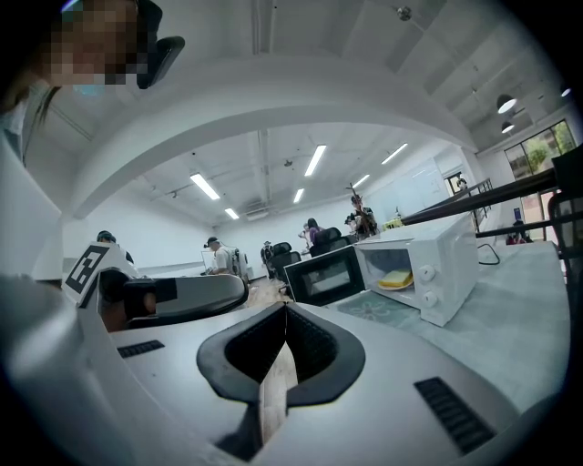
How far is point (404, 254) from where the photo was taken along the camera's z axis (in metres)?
0.615

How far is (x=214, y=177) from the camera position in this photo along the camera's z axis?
3142 millimetres

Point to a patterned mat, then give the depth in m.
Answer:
(383, 308), 0.432 m

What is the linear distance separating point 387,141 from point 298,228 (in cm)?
441.9

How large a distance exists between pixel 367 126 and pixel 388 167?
2326 millimetres

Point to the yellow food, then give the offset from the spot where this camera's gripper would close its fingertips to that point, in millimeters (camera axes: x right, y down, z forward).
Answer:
(397, 280), offset (419, 130, 326)

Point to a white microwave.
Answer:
[438, 265]

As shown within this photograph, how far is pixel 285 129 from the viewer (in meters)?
2.559

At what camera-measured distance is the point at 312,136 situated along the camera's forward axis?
291.5 centimetres

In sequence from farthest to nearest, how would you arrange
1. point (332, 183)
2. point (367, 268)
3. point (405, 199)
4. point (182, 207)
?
point (332, 183)
point (405, 199)
point (182, 207)
point (367, 268)

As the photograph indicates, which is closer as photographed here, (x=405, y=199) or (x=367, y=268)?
(x=367, y=268)

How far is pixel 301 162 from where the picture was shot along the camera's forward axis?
3.793 meters

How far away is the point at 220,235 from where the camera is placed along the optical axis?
5243 mm

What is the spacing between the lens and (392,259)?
64.9 cm

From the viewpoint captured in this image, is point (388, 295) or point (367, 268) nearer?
point (388, 295)

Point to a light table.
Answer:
[519, 319]

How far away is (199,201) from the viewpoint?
3.775m

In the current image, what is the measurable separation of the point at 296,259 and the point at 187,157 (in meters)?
2.935

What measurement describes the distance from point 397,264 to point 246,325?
0.836 metres

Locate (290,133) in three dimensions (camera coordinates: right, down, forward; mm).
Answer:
(2, -2248, 2698)

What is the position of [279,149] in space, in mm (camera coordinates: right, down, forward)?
(-270, -2082, 3117)
